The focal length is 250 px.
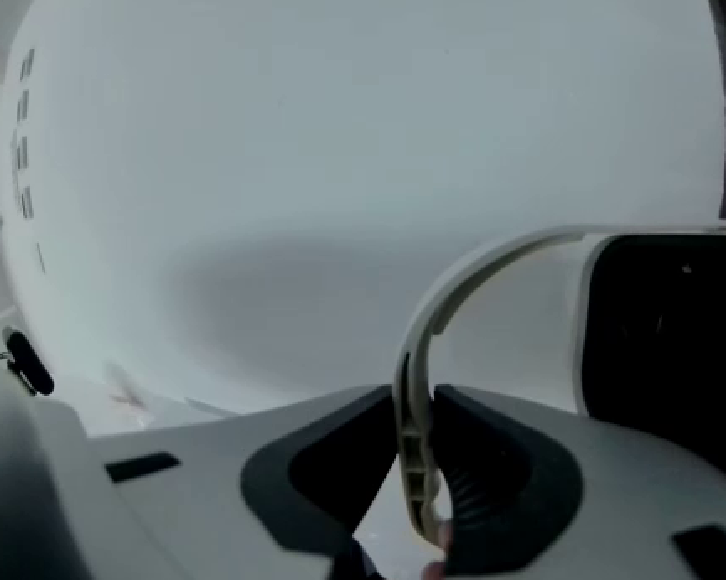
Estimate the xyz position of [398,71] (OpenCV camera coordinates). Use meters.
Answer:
(0.018, -0.149, 0.136)

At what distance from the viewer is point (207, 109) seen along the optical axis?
0.596 feet

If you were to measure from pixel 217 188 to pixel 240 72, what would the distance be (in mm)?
101

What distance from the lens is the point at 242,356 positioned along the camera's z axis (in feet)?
0.934

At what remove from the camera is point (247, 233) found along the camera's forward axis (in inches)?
8.58

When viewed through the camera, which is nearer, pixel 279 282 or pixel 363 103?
pixel 363 103

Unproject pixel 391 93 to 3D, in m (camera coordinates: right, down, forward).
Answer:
(0.015, -0.135, 0.144)

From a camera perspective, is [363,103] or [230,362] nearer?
[363,103]

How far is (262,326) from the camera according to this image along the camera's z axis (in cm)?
25.6

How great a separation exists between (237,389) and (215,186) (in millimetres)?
243

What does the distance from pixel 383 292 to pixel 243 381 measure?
0.722 ft

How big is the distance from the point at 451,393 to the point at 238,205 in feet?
0.708

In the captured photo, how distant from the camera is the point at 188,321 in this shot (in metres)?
0.290

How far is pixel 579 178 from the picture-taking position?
0.127 m

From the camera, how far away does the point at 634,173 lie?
0.355 feet

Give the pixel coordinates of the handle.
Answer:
[455, 287]

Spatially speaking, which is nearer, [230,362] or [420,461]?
[420,461]

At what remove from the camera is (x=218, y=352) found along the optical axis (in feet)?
0.969
